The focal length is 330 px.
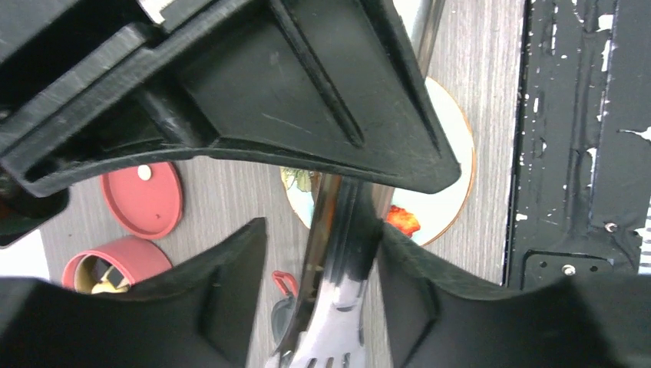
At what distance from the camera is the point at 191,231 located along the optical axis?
45.5cm

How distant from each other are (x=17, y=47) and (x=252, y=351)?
47.3cm

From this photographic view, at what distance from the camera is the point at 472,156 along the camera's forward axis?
1.001 feet

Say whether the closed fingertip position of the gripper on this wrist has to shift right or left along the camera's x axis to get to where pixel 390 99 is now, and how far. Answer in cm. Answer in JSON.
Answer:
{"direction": "right", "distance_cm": 2.1}

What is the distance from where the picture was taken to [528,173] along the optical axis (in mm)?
312

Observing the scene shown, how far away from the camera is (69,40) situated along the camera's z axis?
0.240 feet

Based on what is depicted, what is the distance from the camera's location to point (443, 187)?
0.11 metres

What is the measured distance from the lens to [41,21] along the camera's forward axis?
0.214 feet

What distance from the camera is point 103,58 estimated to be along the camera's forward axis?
70mm

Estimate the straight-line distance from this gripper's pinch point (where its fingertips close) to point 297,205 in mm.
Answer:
228

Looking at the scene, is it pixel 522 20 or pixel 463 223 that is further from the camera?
pixel 463 223

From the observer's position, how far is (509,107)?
30.8 centimetres

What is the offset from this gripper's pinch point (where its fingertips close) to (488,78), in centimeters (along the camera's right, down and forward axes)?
(15.5, -11.9, 15.9)

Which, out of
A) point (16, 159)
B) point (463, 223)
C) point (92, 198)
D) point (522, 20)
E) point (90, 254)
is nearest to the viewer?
point (16, 159)

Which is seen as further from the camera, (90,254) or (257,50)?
(90,254)

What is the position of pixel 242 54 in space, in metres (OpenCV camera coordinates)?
(-0.021, -0.034, 0.085)

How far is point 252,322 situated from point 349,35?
10.4 centimetres

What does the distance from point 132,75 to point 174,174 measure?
38.7cm

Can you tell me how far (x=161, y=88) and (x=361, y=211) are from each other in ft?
0.24

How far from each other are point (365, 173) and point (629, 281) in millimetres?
71

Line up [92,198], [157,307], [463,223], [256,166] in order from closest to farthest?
[157,307] < [463,223] < [256,166] < [92,198]

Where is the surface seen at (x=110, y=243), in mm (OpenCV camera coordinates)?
(-300, 80, 458)

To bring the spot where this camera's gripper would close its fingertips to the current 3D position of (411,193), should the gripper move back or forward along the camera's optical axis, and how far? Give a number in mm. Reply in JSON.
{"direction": "forward", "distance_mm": 196}

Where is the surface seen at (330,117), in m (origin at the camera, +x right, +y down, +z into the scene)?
(0.001, -0.019, 0.094)

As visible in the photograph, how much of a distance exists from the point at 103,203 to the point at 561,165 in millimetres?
589

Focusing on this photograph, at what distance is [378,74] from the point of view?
92 millimetres

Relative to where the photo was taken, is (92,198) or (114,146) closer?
(114,146)
